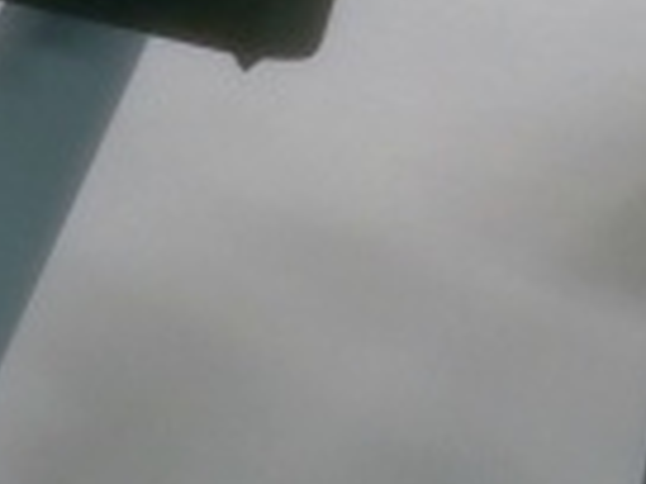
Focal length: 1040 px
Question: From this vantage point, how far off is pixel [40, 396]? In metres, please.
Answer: 0.233 metres

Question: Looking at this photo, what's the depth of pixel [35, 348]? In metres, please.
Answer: 0.248 metres

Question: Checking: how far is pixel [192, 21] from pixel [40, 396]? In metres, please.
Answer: 0.144 metres

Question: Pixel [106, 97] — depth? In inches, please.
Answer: 5.3 inches

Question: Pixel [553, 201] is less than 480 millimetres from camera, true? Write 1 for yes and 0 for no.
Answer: 1

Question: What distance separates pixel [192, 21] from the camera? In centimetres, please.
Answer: 11.2 centimetres

